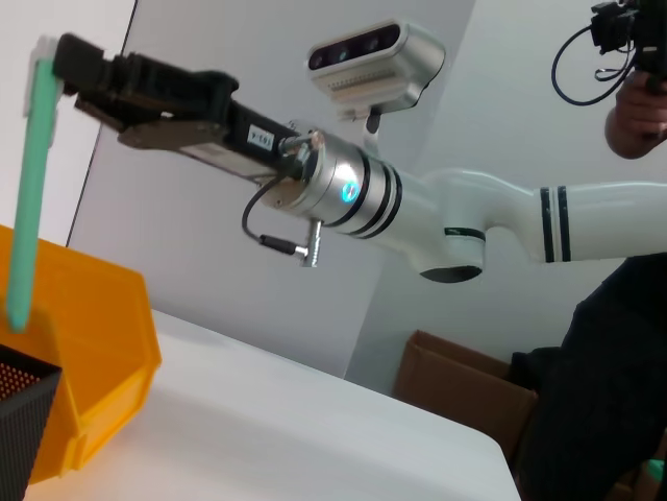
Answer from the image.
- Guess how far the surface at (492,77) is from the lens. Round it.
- 2.4 meters
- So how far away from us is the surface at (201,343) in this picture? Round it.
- 0.7 meters
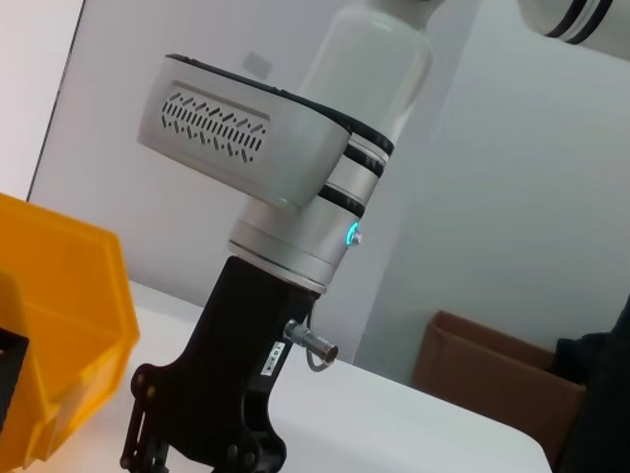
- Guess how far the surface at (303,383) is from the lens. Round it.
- 0.7 meters
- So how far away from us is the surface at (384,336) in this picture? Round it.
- 2.6 meters
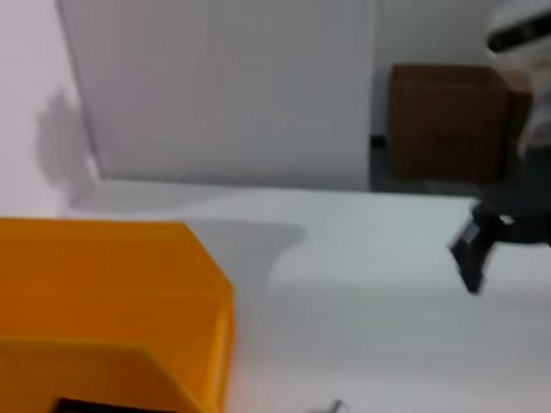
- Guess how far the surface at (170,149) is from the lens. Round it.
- 0.7 meters
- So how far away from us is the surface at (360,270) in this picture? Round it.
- 0.5 meters
